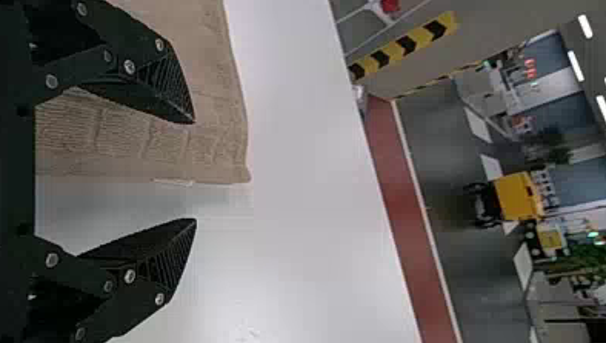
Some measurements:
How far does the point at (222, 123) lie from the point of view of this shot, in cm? The camera is 26.7 centimetres from the point at (222, 123).
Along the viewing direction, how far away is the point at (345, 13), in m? That's 2.369 metres.
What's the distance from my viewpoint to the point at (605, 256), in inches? Approximately 268.3 inches.
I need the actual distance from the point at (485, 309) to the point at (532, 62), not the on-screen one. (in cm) It's about 1071.1 centimetres.
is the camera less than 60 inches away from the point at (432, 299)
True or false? false
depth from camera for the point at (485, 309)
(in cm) About 349.4 centimetres from the camera.
